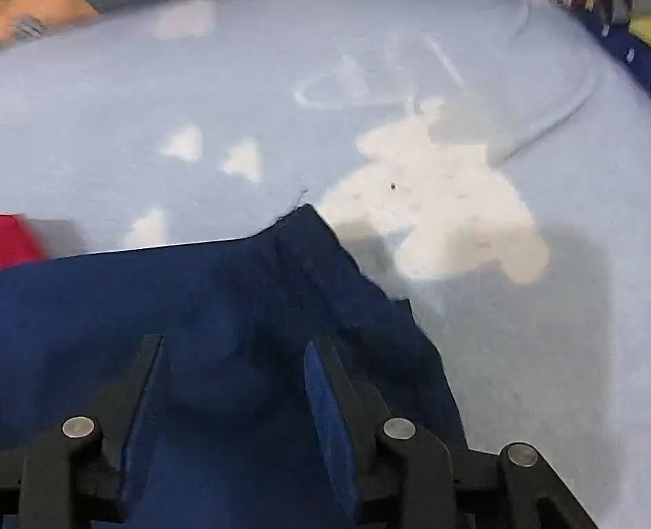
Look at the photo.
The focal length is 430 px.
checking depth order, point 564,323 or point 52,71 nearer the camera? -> Point 564,323, it seems.
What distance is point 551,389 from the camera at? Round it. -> About 7 inches.
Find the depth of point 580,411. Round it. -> Point 580,411 sits about 6 inches away.
